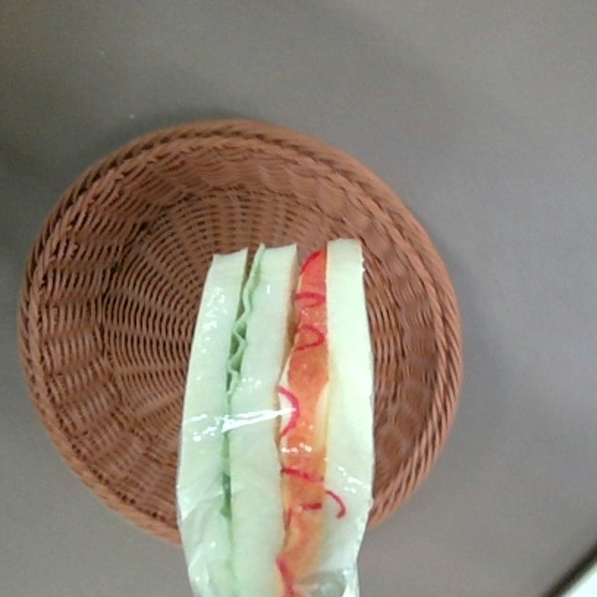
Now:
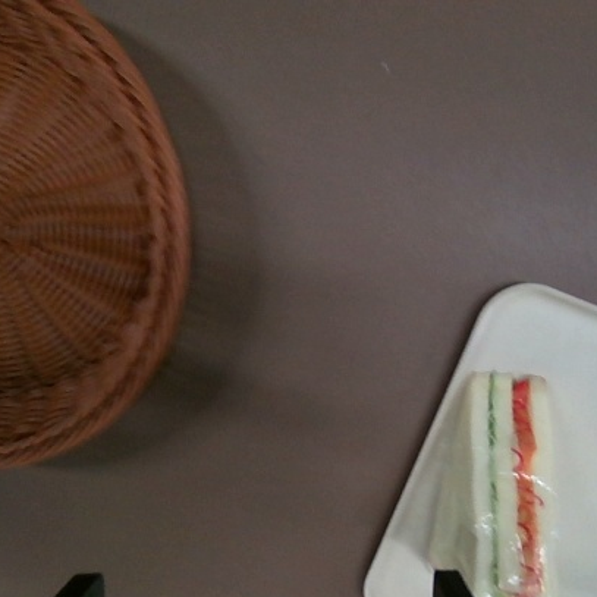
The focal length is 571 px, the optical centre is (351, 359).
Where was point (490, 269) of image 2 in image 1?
out of view
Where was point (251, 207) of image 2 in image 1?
[483, 391]
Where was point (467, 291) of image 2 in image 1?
out of view
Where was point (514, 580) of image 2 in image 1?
out of view
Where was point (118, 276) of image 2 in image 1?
hidden
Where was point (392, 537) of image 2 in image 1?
out of view
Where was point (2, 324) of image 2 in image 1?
hidden
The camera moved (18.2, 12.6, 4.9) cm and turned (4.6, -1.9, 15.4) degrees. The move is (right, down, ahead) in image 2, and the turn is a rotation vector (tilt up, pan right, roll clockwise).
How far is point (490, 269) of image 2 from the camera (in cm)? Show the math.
Same point in image 1: out of view, so can't triangulate
Depth ~ 36.9 cm
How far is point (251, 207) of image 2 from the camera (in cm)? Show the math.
Same point in image 1: (483, 391)
Lens distortion: small
Corrected for the turn = (483, 391) rotated by (-4.6, 1.9, -15.4) degrees = (514, 398)
Shift in x = 514 - 251 = 263 px
Pixels from centre = 514 - 351 = 163 px
Depth = (focal length * move right - pixels from centre * move ahead) / shift = (571 * 18.2 - 163 * 4.9) / 263 = (10392.2 - 798.7) / 263 = 9593.5 / 263 = 36.5 cm
